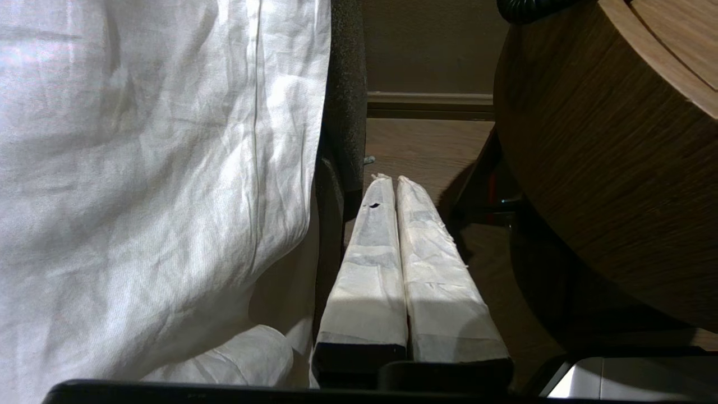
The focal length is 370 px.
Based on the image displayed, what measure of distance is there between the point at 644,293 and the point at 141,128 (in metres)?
0.318

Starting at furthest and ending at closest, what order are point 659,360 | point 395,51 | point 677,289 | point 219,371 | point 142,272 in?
point 395,51 → point 659,360 → point 677,289 → point 219,371 → point 142,272

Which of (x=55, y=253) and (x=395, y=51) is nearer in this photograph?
(x=55, y=253)

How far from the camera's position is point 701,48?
0.171m

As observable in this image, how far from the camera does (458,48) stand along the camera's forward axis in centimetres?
69.1

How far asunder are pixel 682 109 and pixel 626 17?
0.173 ft

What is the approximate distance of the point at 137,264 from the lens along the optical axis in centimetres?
12.7

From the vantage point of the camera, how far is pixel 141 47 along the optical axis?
13.4 centimetres

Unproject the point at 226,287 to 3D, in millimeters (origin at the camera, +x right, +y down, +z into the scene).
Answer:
(-58, 35, 155)

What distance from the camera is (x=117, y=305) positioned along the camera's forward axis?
11.9cm

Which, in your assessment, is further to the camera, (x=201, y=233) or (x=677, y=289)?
(x=677, y=289)

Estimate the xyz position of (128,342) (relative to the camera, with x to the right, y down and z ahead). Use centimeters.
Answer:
(-7.7, 4.5, 11.8)

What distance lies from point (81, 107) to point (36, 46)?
19 mm

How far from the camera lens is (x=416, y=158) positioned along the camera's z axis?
2.731 feet

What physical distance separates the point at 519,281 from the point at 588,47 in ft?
1.966

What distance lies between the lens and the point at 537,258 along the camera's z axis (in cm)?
70.2

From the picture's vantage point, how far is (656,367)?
0.404m

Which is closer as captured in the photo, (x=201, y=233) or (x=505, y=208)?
(x=201, y=233)

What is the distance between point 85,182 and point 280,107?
97 millimetres

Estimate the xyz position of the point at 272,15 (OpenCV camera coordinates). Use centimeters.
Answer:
(-4.4, -9.4, 17.8)

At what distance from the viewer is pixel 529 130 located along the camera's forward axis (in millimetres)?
268

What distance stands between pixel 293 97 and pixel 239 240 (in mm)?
82

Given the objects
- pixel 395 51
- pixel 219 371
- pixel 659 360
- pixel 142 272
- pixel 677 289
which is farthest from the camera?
pixel 395 51
